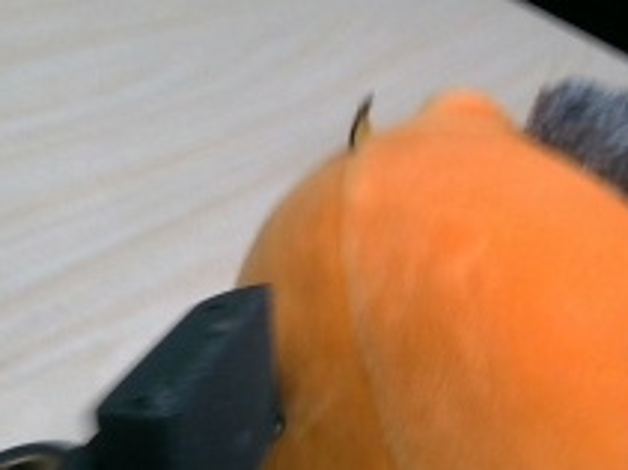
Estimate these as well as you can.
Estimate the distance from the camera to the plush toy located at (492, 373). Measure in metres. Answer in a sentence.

From the viewpoint of this photo, the plush toy located at (492, 373) is 0.095 metres away.

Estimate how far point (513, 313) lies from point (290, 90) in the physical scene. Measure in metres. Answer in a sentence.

Point (290, 90) and point (513, 313) are 0.248 metres apart.

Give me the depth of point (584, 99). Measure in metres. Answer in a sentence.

Point (584, 99) sits 0.159 metres from the camera.

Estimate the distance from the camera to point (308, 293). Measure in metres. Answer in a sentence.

Looking through the camera, point (308, 293) is about 0.100 metres away.

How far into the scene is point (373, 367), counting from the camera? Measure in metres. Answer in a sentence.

The distance between the lens and point (373, 367) is 0.091 metres.

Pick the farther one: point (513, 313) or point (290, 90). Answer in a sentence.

Comparing point (513, 313) with point (290, 90), the object at greater depth is point (290, 90).

